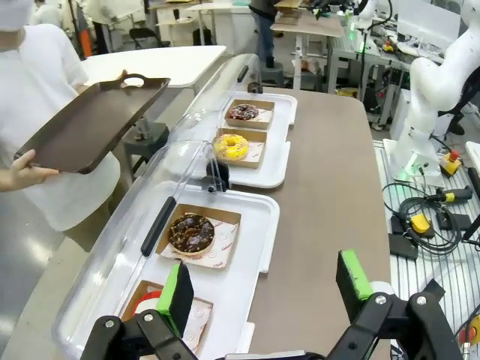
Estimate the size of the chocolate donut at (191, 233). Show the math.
Actual size ≈ 8.9 cm
Edges: (169, 233), (214, 233)
Size in pixels = 214 − 169 = 45 px
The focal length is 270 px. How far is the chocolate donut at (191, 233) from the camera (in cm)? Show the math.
Distance = focal length × actual size / size in pixels = 270 × 8.9 / 45 = 53.4 cm
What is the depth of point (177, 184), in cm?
39.9
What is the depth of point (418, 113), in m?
0.73
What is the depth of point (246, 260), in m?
0.51
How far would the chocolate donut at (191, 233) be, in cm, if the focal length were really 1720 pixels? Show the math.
Distance = focal length × actual size / size in pixels = 1720 × 8.9 / 45 = 340.2 cm
